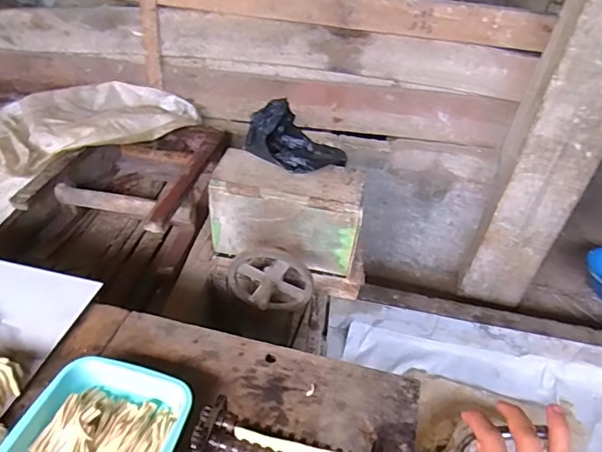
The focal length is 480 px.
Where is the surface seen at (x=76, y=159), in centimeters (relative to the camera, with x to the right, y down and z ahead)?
(-71.6, -21.3, 154.1)

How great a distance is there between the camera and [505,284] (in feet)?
6.466

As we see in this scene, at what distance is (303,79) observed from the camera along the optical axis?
5.772 feet

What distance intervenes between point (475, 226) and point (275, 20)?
3.626ft

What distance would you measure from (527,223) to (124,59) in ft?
5.245

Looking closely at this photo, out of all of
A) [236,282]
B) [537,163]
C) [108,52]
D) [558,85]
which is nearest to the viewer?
[236,282]

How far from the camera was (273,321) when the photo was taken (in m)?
1.273

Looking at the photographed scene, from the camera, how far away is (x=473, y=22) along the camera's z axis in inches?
61.23

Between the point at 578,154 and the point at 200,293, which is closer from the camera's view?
the point at 200,293

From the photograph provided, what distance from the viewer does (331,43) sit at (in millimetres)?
1665

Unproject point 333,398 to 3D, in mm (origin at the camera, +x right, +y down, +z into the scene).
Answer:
(52, 275, 770)

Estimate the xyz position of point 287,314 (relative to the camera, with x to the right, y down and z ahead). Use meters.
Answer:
(-0.037, 0.232, 1.265)

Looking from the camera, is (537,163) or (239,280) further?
(537,163)

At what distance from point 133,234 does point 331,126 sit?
0.837 meters

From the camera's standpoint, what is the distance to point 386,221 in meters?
2.026

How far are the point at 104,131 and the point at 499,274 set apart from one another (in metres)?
1.561

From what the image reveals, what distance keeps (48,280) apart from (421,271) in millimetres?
1614

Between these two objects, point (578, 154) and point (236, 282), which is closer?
point (236, 282)

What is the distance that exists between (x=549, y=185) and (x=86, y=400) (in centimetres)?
150.6

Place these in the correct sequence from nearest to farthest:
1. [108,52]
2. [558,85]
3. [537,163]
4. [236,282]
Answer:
[236,282] → [558,85] → [537,163] → [108,52]

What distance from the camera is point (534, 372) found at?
1.753 meters

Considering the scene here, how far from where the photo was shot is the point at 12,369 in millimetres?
714

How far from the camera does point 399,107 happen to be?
179.4cm
